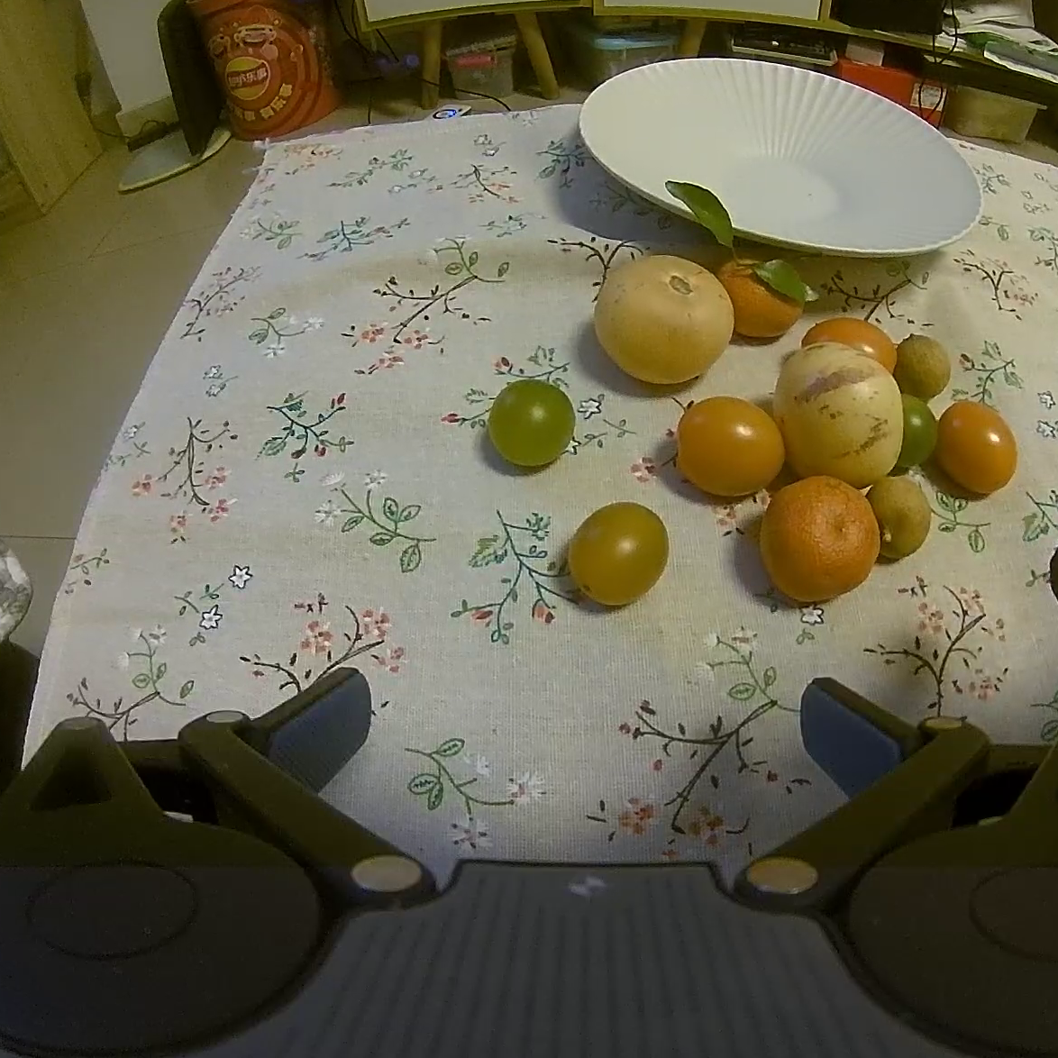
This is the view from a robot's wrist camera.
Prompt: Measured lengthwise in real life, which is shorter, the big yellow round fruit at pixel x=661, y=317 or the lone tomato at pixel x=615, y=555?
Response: the lone tomato

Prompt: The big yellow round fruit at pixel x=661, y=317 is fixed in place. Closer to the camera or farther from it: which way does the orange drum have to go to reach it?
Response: closer

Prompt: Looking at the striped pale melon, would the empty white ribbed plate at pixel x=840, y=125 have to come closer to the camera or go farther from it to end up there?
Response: closer

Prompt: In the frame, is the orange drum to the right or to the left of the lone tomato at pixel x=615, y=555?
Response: left

